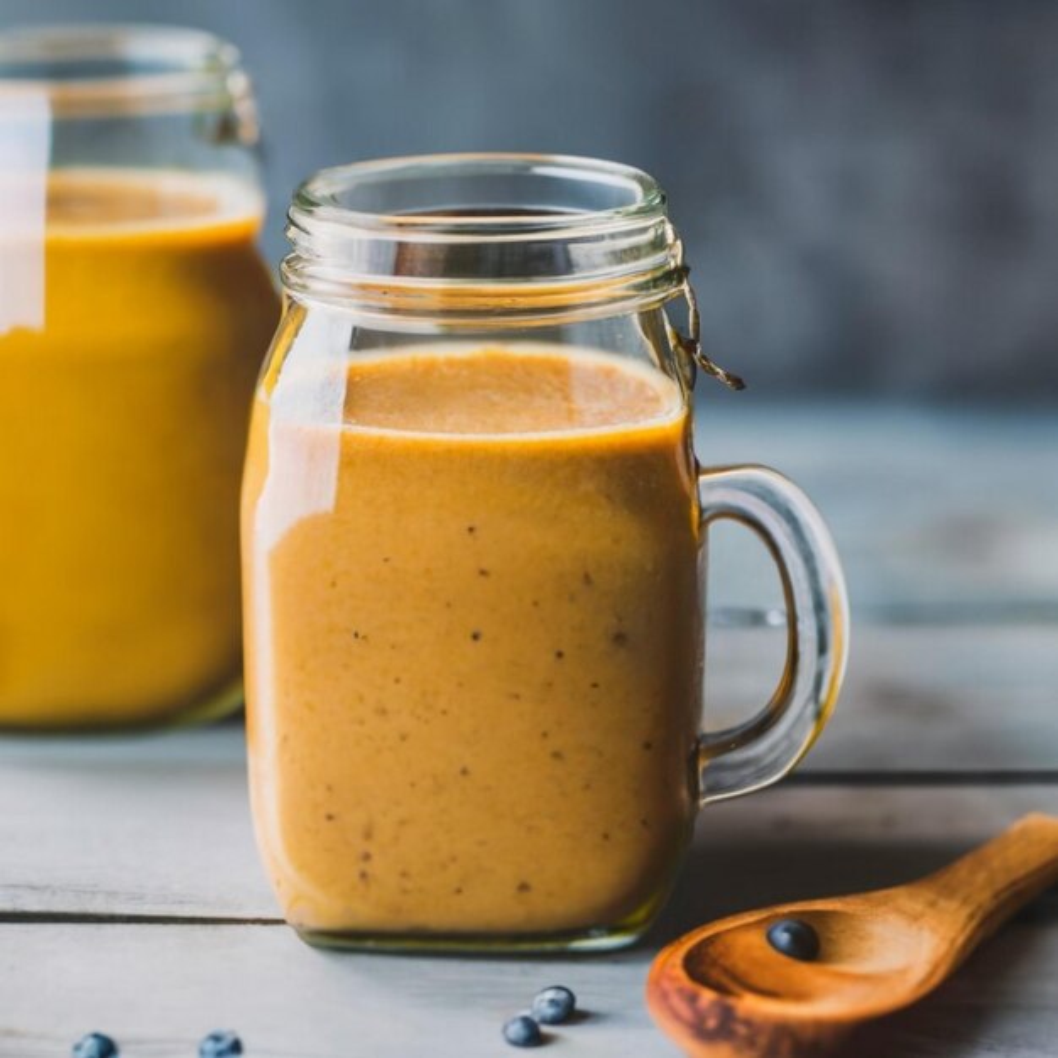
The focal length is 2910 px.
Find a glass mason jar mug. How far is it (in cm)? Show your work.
Location: (499, 561)
Edge pixels: (485, 156), (506, 947)
Size in the image = sqrt((506 - 485)^2 + (947 - 156)^2) = 791 px
Physical size ≈ 13.5 cm
Depth = focal length * physical size / size in the image = 2910 * 13.5 / 791 = 49.7 cm
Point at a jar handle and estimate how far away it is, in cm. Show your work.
Location: (803, 639)
Edge pixels: (769, 785), (783, 477)
Size in the image = sqrt((783 - 769)^2 + (785 - 477)^2) = 308 px
Physical size ≈ 5.6 cm
Depth = focal length * physical size / size in the image = 2910 * 5.6 / 308 = 52.9 cm
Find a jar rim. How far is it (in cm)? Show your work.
Location: (482, 237)
Edge pixels: (289, 237), (678, 240)
Size in the image = sqrt((678 - 289)^2 + (240 - 237)^2) = 389 px
Physical size ≈ 6.6 cm
Depth = focal length * physical size / size in the image = 2910 * 6.6 / 389 = 49.4 cm
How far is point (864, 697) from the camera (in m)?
0.633
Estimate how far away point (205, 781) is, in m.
0.586
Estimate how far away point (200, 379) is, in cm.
59.2
